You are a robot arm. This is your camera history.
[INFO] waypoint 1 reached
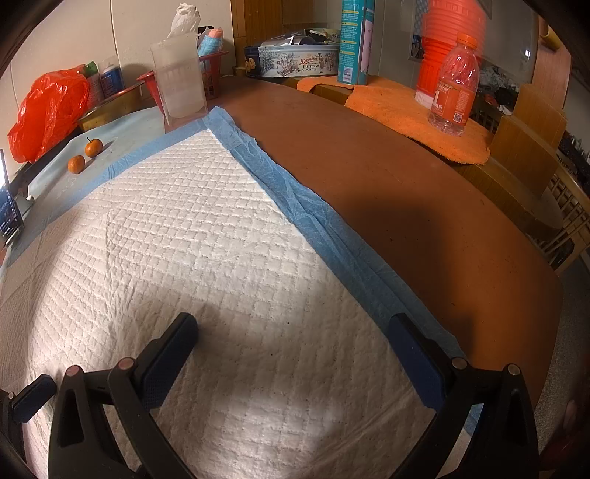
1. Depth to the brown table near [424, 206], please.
6.5 in.
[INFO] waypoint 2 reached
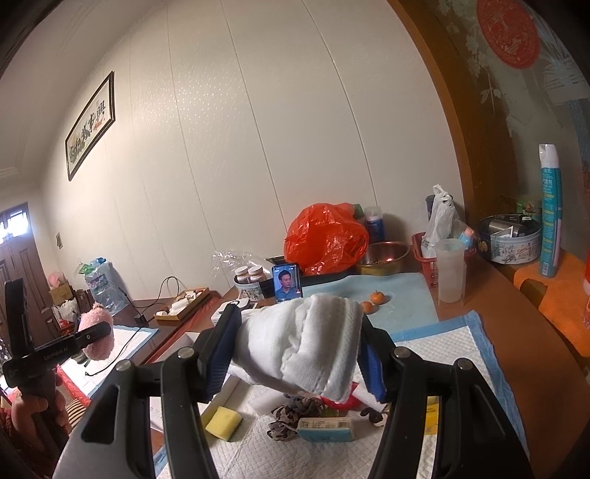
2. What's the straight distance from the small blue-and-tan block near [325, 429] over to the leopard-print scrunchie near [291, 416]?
2.5 in.
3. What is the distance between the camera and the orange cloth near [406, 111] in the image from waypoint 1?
11.2 in.
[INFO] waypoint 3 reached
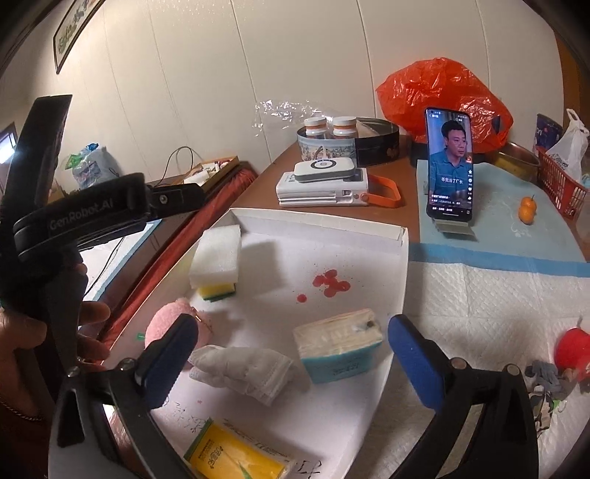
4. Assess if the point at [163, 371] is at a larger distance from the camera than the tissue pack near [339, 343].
No.
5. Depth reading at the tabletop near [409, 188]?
14.3 in.
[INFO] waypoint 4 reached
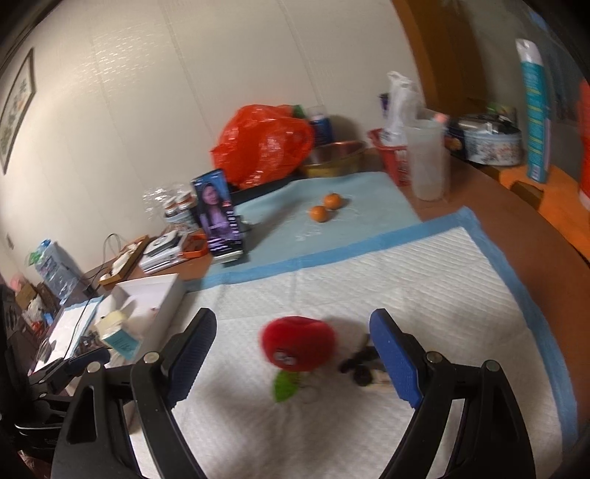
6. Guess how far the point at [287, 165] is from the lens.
20.0 in.
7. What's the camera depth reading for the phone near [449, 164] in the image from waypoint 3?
9.6 in.
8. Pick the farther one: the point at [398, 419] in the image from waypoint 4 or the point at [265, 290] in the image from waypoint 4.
The point at [265, 290] in the image from waypoint 4.
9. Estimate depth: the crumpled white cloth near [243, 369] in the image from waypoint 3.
6.1 in.
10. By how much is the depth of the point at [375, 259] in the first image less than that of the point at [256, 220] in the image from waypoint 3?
7.7 in.
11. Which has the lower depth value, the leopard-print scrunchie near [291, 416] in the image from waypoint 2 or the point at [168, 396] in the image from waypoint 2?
The point at [168, 396] in the image from waypoint 2.
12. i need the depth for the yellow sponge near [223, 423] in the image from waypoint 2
11.1 in.
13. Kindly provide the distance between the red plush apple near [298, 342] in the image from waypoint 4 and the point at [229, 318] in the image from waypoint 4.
6.3 in.
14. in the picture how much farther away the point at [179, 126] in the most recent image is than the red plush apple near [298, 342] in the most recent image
19.7 in.
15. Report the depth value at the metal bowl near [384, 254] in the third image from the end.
28.8 in.
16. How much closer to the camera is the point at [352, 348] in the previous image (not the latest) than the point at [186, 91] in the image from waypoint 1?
5.5 in.
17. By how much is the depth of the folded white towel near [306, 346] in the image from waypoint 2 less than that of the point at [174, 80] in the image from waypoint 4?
19.1 in.
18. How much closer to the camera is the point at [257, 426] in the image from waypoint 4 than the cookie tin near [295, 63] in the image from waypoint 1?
8.5 in.
